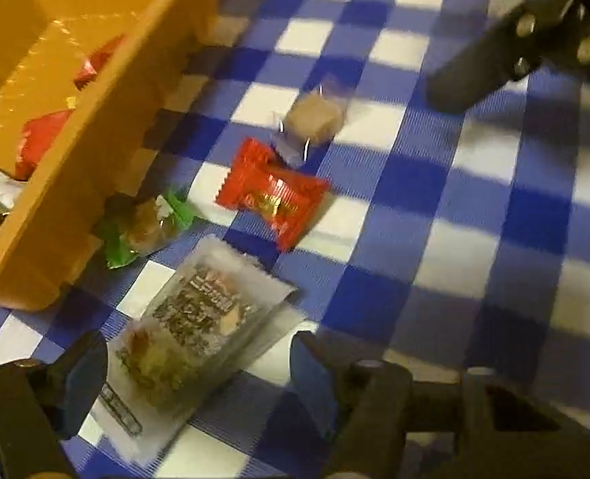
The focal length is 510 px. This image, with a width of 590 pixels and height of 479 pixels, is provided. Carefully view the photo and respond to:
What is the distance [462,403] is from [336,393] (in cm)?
2.7

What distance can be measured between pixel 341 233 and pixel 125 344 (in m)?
0.10

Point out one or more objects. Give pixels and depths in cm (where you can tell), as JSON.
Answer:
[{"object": "red candy", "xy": [270, 193], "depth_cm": 20.8}, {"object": "green candy", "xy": [143, 225], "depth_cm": 21.6}, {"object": "clear snack packet", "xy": [204, 317]}]

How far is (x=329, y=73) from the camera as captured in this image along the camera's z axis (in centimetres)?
25.3

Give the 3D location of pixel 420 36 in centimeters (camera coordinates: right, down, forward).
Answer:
(7.1, -10.7, 25.3)

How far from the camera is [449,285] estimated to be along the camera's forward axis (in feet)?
0.61

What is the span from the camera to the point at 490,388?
0.09 meters

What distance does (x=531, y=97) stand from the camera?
21.8cm

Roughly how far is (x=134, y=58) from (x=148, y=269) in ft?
0.30

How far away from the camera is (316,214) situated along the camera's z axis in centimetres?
21.3

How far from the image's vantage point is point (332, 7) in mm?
281

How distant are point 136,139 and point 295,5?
131mm

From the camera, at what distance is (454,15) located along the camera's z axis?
0.842 ft

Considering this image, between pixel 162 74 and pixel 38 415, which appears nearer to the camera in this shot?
pixel 38 415

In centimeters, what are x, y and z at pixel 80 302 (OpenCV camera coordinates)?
(-9.7, 3.0, 21.5)

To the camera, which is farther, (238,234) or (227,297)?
(238,234)

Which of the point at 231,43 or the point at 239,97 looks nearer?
the point at 239,97

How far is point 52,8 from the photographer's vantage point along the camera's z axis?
0.34m
